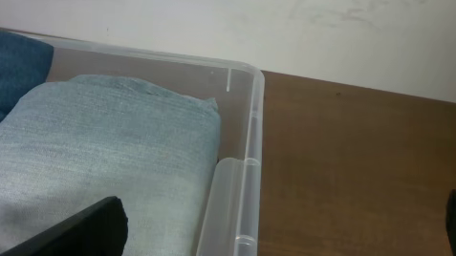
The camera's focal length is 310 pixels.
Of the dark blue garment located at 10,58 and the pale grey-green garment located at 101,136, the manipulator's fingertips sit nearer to the pale grey-green garment.
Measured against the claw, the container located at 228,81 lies left.
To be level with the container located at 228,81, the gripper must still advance 21 centimetres.
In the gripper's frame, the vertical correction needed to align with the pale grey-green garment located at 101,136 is 4 centimetres down.
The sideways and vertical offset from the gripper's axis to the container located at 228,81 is 4 centimetres left and 4 centimetres down.
